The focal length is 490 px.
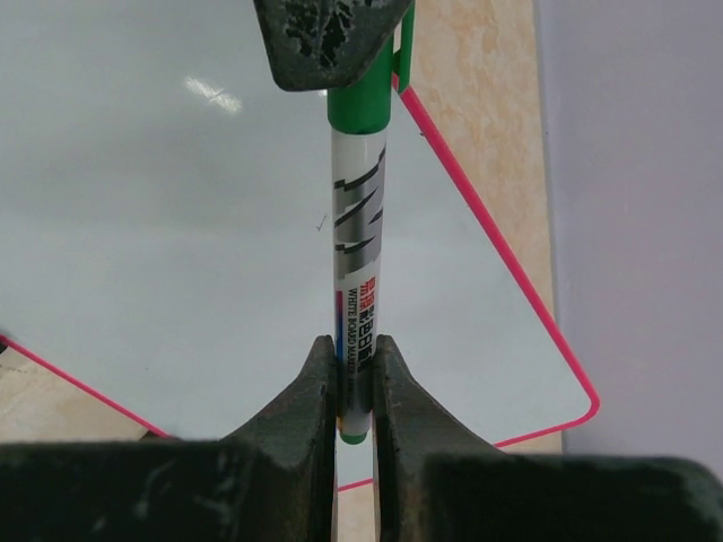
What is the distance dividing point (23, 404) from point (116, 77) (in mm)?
273

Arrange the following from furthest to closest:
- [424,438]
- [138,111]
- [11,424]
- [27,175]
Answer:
[11,424], [27,175], [138,111], [424,438]

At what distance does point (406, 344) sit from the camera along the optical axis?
0.962ft

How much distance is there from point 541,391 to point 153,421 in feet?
0.93

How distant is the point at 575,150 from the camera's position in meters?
0.61

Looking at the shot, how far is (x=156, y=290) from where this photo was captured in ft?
0.91

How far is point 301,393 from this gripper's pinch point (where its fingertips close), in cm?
5.8

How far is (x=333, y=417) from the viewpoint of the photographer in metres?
0.08

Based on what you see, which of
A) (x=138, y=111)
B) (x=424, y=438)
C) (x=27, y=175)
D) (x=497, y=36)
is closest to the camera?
(x=424, y=438)

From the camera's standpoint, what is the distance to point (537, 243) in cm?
65.1

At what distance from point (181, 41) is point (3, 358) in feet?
0.91

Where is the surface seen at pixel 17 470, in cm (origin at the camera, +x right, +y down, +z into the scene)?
(-2.3, 1.3, 3.2)

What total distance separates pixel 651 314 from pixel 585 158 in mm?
215

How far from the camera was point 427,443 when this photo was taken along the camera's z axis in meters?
0.07

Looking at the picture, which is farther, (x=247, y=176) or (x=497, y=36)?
(x=497, y=36)

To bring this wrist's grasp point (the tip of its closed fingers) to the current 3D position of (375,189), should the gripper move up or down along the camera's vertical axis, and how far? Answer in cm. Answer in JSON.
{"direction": "up", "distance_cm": 3.7}

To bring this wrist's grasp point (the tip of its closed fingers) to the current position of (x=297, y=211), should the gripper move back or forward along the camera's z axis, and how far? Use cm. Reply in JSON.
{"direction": "forward", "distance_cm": 8.5}

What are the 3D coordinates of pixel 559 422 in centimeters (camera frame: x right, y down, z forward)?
(14.0, 10.7, 33.9)

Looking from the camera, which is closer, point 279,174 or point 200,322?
point 279,174

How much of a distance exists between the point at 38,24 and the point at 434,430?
208 millimetres

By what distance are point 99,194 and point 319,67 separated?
0.20 m

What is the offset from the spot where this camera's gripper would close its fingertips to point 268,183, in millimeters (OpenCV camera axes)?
(-42, -62, 76)

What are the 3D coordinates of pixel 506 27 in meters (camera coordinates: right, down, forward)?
(0.166, -0.278, 0.552)

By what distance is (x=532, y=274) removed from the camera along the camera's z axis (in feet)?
2.16

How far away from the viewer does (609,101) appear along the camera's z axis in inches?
22.02

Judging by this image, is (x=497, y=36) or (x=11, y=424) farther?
(x=497, y=36)

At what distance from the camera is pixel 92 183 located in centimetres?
23.1
